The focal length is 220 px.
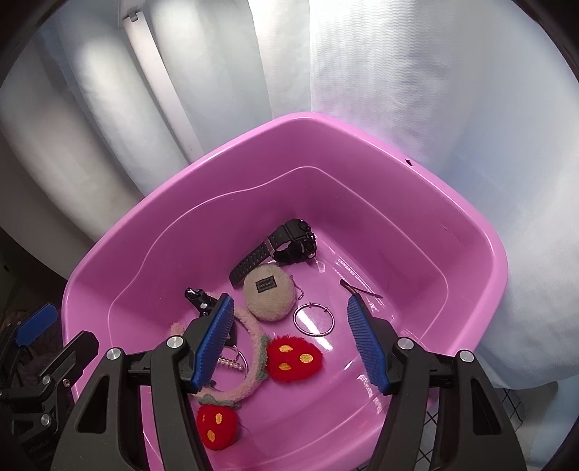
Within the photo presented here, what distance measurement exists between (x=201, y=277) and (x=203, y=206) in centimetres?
11.0

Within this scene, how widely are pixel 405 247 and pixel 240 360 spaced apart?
242mm

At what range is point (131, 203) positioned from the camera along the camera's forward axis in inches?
14.09

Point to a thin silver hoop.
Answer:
(314, 319)

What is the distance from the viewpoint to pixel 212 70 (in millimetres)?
225

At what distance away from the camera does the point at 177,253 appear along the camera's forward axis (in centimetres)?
23.4

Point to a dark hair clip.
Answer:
(356, 290)

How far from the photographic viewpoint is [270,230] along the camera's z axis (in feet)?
0.975

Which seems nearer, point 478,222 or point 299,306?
point 478,222

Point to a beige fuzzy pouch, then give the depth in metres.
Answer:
[268, 297], 0.263 metres

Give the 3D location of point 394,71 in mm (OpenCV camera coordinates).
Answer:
(65, -110, 96)

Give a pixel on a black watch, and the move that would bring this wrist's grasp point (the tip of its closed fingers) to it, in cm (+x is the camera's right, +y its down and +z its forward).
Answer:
[282,246], offset (-1.1, -3.7, 15.2)

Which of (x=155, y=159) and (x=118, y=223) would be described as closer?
(x=118, y=223)

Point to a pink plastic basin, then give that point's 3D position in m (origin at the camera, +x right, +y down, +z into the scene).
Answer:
(470,232), at (0.125, -0.010, 0.117)

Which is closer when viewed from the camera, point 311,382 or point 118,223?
point 118,223

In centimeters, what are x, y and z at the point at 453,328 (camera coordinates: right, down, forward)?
(9.5, 4.7, 9.8)

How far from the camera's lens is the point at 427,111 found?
0.106 m

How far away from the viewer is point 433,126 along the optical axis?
0.114 meters

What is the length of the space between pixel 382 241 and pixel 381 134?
11.1 centimetres

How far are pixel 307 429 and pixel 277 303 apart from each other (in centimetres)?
16.7

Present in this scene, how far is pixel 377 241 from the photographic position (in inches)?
9.06

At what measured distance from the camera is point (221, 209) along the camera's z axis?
235mm
